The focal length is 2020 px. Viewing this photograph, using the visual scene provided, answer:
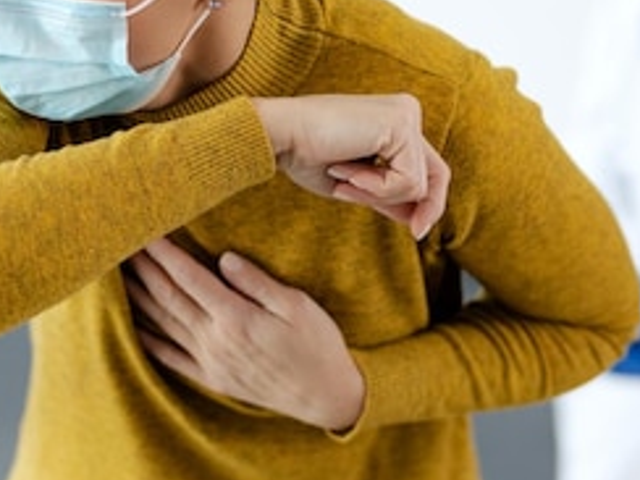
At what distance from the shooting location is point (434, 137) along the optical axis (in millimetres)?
959

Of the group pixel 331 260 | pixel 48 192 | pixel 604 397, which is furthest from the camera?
pixel 604 397

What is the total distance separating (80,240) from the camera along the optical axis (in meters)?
0.85

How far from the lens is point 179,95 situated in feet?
3.12

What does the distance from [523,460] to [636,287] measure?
0.90 meters

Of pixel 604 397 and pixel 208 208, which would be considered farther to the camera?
pixel 604 397

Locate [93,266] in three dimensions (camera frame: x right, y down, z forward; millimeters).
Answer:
(-95, 11, 854)

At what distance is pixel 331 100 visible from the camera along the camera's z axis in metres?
0.89

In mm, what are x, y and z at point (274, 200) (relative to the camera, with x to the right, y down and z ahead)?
(-22, -19, 967)

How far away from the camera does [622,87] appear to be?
1.84 meters

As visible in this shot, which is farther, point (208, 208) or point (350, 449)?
point (350, 449)

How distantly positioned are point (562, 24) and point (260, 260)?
3.35ft

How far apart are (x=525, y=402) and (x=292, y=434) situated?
0.12m

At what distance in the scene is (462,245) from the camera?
1.00 meters

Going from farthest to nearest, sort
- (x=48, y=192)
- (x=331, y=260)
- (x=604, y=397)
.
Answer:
1. (x=604, y=397)
2. (x=331, y=260)
3. (x=48, y=192)

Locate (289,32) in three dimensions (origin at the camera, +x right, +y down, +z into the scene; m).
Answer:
(-0.01, -0.10, 0.94)

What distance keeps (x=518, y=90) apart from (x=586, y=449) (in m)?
1.03

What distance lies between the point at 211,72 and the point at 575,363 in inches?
10.2

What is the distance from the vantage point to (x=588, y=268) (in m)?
1.03

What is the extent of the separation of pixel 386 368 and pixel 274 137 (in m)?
0.17

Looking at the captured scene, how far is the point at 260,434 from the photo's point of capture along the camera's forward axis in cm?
103

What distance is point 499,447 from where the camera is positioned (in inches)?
67.6

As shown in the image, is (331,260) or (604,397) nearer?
(331,260)
